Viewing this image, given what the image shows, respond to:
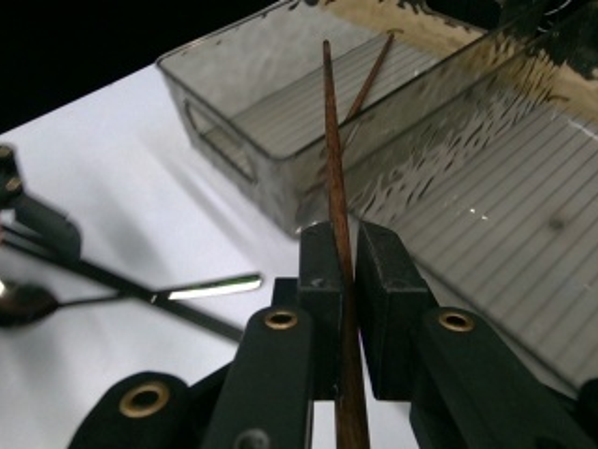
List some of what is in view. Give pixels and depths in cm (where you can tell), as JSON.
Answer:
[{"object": "metal spoon", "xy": [12, 302], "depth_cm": 25.8}, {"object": "brown wooden chopstick", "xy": [331, 141]}]

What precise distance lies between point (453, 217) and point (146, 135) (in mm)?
271

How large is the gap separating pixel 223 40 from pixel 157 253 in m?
0.173

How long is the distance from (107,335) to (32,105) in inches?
14.77

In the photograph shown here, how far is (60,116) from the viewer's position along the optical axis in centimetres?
40.2

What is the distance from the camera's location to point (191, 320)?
24.9cm

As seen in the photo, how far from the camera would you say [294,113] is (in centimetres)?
35.8

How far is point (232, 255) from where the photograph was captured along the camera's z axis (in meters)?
0.277

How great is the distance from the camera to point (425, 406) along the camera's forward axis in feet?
0.217

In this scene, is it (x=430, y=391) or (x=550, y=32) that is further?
(x=550, y=32)

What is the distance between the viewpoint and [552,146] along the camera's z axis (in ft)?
0.985

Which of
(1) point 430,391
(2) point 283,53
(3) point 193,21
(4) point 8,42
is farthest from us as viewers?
(3) point 193,21

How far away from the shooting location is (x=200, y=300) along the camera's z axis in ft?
0.848

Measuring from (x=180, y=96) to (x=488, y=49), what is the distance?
0.715 ft

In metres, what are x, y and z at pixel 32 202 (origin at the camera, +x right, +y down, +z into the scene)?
(-0.143, -0.012, 0.219)

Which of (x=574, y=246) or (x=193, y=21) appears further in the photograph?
(x=193, y=21)

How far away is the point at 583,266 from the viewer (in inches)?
9.38

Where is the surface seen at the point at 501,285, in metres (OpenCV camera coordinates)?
(0.120, 0.036, 0.238)
